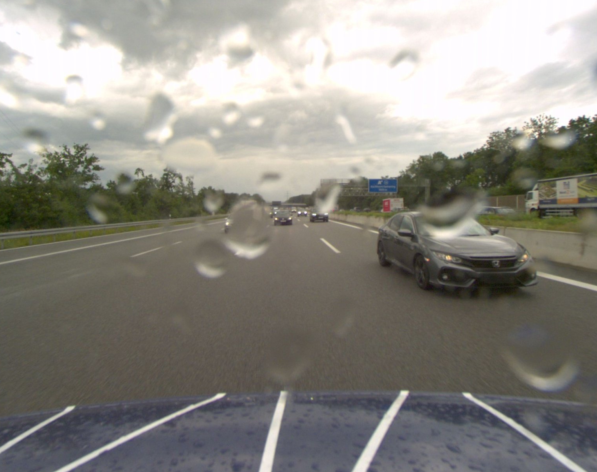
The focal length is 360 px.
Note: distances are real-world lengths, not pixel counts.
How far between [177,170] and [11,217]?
1710 inches

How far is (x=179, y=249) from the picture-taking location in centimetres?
1521

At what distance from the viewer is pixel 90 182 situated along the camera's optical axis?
40946 millimetres

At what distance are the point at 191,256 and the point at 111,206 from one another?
100 feet

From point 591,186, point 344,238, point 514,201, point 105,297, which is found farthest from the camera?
point 514,201

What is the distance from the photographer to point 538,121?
5648 cm

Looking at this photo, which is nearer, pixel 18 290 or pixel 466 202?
pixel 18 290

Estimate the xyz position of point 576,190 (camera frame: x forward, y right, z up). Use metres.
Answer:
(31.40, 23.65, 4.03)

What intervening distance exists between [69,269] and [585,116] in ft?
254

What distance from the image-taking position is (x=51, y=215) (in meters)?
26.1

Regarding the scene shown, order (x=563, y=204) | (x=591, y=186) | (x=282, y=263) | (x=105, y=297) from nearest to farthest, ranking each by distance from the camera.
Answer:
(x=105, y=297)
(x=282, y=263)
(x=591, y=186)
(x=563, y=204)

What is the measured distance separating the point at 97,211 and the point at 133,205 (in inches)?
295

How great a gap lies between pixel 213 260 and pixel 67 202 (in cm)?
2682

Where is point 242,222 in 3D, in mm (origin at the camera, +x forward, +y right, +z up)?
(24090, -3945, 956)

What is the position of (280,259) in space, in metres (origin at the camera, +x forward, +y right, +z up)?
(11.92, -0.68, -0.74)

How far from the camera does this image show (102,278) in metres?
9.19

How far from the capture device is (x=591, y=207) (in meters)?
30.1

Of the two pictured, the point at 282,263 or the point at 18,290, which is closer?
the point at 18,290

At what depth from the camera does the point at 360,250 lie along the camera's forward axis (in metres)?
12.0

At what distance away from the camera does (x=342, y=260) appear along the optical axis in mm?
11250

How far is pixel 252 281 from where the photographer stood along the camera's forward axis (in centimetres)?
836

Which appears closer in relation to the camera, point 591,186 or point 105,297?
point 105,297

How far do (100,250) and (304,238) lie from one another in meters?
9.83
